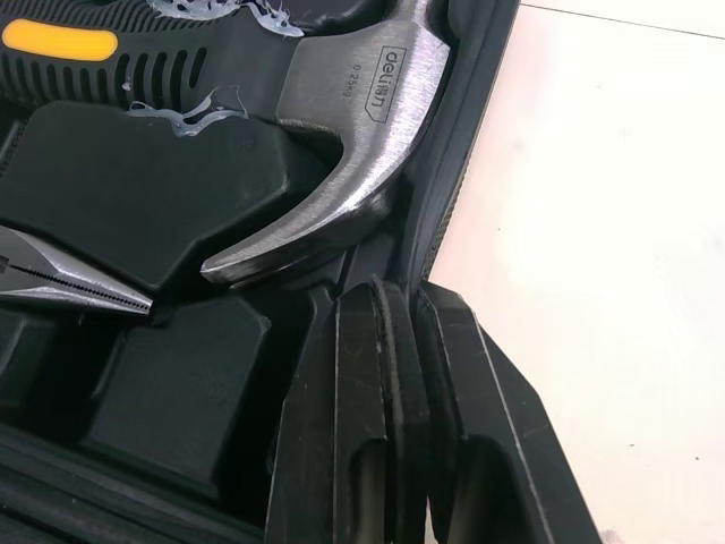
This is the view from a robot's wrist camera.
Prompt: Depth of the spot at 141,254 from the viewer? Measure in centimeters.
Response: about 10.0 centimeters

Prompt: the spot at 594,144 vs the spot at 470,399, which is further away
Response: the spot at 594,144

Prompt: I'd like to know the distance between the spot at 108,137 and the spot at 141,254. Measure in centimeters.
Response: about 3.4 centimeters

